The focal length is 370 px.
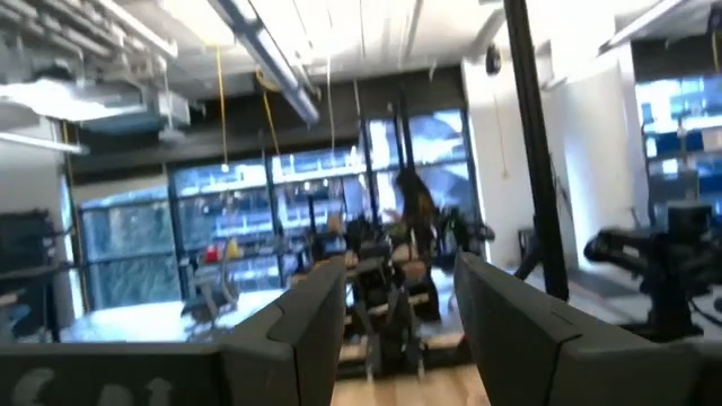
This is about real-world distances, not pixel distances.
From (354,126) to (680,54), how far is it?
13.622 feet

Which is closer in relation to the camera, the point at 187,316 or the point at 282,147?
the point at 187,316

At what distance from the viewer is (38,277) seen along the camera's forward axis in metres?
3.553

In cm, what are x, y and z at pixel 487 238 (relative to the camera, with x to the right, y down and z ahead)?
(68.7, 17.5, 203.1)

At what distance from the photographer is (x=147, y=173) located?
4945 mm

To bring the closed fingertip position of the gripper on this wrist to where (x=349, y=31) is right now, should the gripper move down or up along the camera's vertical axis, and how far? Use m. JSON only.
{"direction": "up", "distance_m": 1.942}

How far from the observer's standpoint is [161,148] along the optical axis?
4.978m

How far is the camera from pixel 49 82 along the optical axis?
3503 mm

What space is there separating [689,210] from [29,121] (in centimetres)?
552.7

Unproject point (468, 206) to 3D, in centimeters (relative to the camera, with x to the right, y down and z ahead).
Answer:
(143.9, -0.1, 504.2)

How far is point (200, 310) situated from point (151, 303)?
182.8 cm

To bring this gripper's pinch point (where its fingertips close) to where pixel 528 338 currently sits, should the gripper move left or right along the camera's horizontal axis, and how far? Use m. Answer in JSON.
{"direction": "right", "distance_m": 0.020}

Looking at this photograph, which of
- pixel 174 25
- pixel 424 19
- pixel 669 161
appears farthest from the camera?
pixel 669 161

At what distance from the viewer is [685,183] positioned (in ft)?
14.269

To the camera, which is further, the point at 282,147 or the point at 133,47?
the point at 282,147

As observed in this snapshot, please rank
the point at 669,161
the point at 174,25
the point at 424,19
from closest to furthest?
the point at 174,25
the point at 424,19
the point at 669,161

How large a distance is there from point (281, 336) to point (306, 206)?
4951 mm

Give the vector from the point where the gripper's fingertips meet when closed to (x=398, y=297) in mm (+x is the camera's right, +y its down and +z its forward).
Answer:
(48, 133, 508)

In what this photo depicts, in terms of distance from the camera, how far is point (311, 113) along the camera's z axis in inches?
181.38

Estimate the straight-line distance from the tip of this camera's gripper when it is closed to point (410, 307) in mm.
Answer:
540

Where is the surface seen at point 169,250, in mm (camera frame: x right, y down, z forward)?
(-2583, 583, 4827)

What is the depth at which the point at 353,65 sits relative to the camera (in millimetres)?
4791

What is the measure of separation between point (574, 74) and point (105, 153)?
6.183 metres

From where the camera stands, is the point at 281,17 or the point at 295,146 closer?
the point at 281,17

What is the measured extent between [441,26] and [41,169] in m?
5.046

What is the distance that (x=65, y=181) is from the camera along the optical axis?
4.810 metres

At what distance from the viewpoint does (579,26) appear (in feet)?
13.731
